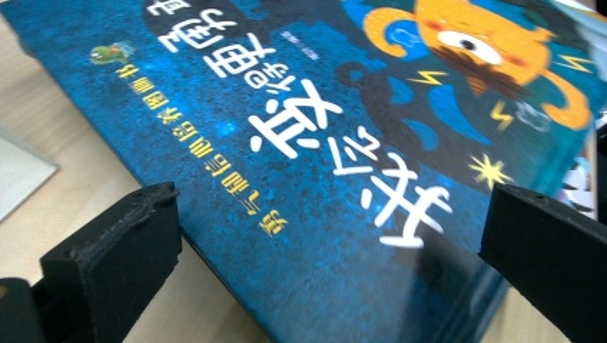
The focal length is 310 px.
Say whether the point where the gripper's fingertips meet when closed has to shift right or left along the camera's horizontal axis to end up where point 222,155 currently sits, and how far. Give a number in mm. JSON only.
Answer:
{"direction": "left", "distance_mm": 36}

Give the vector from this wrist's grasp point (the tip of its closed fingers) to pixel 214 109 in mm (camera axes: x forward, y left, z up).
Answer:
(2, 43, 31)

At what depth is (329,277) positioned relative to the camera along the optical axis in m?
0.087

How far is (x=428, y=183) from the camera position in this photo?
107 mm

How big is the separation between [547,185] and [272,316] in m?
0.113

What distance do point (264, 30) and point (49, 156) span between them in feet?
0.392

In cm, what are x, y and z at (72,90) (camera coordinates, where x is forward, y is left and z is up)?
(11.3, 8.5, 3.0)

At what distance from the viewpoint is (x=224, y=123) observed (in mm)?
112

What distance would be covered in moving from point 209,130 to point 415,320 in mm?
87

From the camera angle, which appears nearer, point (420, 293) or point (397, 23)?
point (420, 293)

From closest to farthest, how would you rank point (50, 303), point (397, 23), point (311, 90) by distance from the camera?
point (50, 303), point (311, 90), point (397, 23)

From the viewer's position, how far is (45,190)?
137 mm

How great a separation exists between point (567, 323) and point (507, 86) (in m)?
0.129

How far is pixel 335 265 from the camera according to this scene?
8.9 centimetres

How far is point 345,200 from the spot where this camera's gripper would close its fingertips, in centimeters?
1.4

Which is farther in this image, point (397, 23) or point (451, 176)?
point (397, 23)

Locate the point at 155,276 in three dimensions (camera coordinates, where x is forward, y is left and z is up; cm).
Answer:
(7.3, 3.5, -2.5)

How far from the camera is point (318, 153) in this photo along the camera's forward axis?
10.9 centimetres

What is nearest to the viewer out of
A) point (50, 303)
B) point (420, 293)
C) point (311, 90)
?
point (50, 303)

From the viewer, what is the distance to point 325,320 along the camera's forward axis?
0.081 meters

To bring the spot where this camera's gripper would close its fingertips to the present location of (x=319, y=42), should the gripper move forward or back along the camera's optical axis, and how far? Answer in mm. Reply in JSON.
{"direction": "forward", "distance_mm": 44}

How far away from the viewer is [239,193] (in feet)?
0.317

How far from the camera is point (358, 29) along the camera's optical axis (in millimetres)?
168

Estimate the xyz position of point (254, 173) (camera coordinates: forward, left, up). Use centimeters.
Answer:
(10.1, 1.6, -0.1)

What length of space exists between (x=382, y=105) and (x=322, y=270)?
0.078m

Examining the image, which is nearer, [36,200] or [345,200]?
[345,200]

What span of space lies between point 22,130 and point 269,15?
0.444 feet
